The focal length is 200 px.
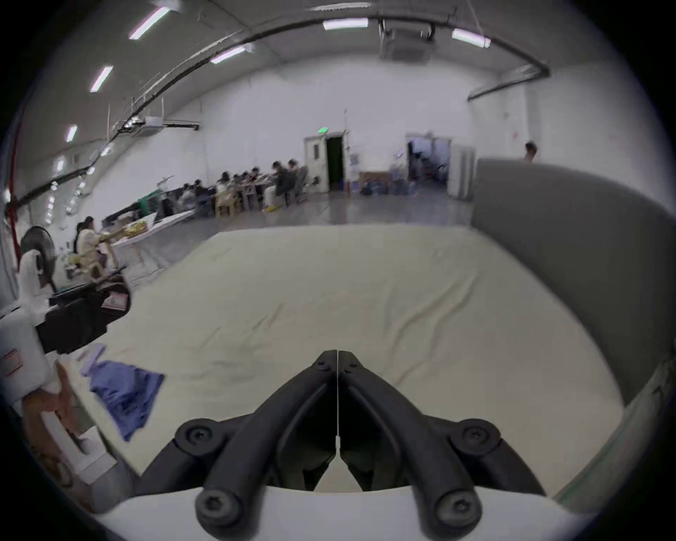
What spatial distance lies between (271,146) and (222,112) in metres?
2.837

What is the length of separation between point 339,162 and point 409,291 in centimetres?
717.8

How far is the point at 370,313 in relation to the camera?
1.794 feet

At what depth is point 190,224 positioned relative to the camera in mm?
4759

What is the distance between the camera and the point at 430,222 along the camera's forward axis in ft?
10.517

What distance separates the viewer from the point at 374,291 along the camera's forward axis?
2.110 ft

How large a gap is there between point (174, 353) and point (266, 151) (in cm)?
779.4

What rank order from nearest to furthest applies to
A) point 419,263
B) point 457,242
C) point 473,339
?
1. point 473,339
2. point 419,263
3. point 457,242

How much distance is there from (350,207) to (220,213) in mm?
3821

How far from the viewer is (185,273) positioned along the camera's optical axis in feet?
2.757

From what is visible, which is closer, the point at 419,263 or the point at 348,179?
the point at 419,263

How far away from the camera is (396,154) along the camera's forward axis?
5.957 m

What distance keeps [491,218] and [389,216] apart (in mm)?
2760

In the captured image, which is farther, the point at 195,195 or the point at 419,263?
the point at 195,195

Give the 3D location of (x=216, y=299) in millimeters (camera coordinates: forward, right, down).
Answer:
(638, -438, 102)

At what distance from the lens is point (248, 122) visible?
569.9 cm

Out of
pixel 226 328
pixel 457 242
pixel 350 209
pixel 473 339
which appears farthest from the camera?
pixel 350 209

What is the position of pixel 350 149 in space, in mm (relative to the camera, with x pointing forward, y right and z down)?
(6074, 441, -4153)

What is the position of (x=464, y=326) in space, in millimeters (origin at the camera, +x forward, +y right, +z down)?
(463, 346, 151)

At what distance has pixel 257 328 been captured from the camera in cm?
51.0

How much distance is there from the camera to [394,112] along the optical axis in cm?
523.0

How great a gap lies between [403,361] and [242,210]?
239.44 inches

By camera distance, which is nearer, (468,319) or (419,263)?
(468,319)
